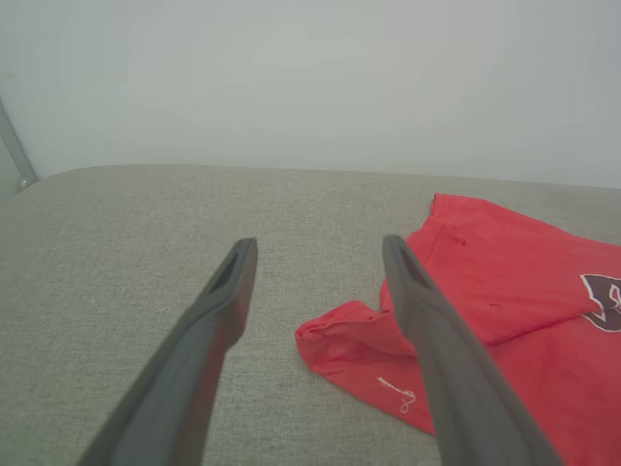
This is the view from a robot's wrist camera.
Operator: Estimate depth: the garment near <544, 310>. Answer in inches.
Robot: 9in
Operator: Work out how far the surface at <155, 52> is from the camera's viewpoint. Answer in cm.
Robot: 52cm
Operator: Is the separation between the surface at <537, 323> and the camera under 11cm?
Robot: nope
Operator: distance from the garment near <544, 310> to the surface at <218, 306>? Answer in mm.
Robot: 241mm
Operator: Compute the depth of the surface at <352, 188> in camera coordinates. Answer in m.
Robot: 0.42m
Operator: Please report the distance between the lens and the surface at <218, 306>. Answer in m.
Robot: 0.08m
